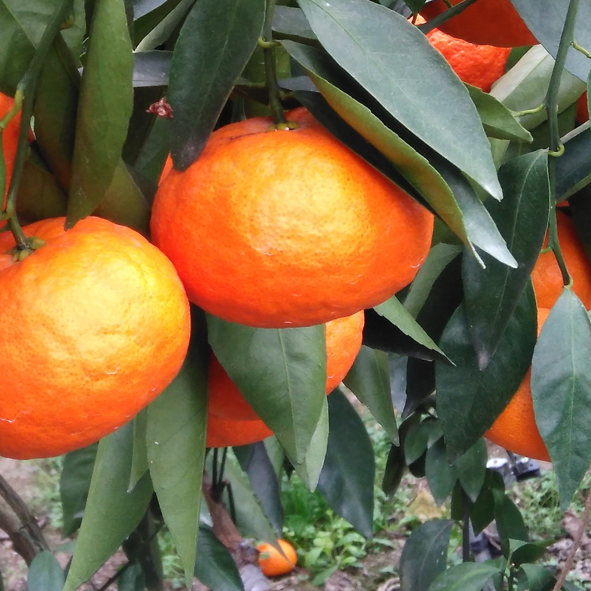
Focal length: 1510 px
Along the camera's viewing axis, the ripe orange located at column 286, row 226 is 363 millimeters out.
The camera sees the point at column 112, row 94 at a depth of 358 millimeters.
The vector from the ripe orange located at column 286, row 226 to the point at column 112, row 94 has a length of 53 millimeters.
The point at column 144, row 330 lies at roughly 352 millimeters from the camera.
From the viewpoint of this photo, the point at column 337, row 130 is 379 millimeters away.
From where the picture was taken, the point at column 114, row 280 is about 352 millimeters away.
